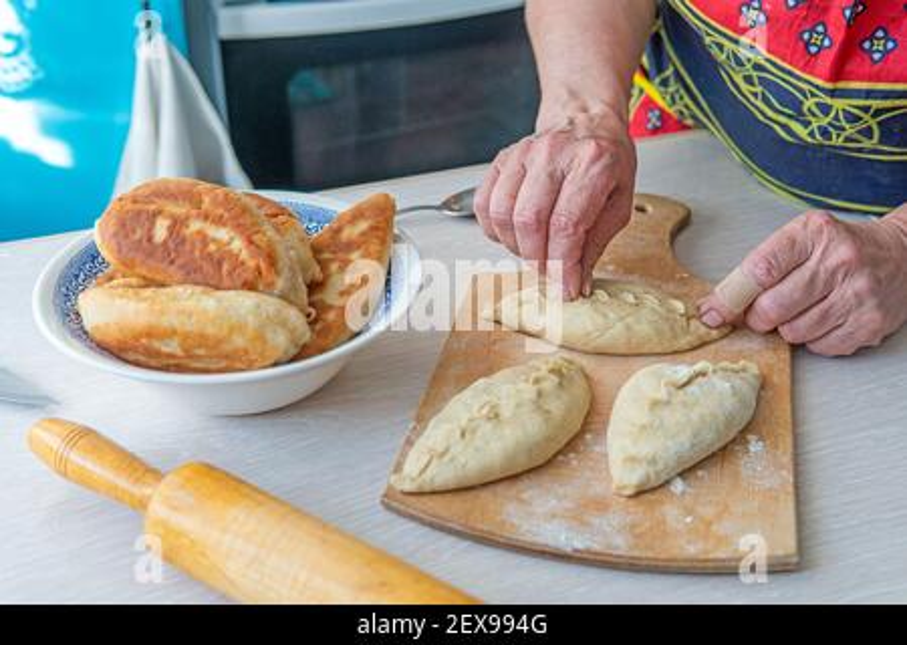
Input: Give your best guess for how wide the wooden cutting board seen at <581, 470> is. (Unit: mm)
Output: 205
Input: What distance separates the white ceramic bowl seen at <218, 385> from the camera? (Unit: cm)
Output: 88.1
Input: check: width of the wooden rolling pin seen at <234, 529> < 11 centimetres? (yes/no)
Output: yes
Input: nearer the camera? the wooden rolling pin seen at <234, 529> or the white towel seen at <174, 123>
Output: wooden rolling pin
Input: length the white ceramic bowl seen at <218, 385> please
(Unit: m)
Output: 0.209
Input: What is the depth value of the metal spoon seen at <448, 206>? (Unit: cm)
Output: 114.4
